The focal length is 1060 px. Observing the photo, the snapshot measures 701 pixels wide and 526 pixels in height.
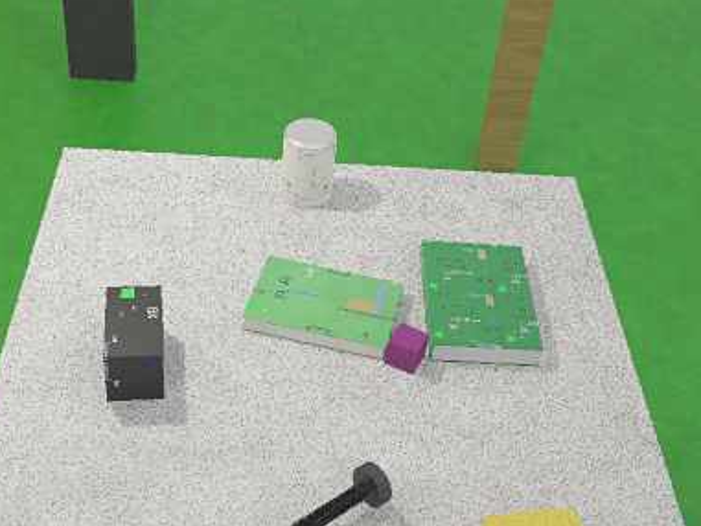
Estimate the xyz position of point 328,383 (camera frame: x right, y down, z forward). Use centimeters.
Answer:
(-2.7, 14.5, 127.9)

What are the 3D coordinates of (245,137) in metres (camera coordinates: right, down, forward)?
(-0.288, -0.347, 2.933)

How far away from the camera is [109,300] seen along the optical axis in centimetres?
124.8

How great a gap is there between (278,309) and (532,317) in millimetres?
324

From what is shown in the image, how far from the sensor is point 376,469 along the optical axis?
1.127 m

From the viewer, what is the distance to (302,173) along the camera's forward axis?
149.2cm

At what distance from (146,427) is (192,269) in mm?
276

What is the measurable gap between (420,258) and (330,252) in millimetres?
124

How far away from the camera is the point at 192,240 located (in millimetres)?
1459

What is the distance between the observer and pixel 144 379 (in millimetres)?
1211

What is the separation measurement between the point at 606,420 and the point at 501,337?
0.161 m

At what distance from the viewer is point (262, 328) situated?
1.329m

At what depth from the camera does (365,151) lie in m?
2.931

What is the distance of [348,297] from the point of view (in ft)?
4.485

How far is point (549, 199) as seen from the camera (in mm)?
1606

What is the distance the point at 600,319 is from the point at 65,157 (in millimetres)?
806

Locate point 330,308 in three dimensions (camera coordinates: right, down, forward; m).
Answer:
(-0.026, 0.057, 1.348)
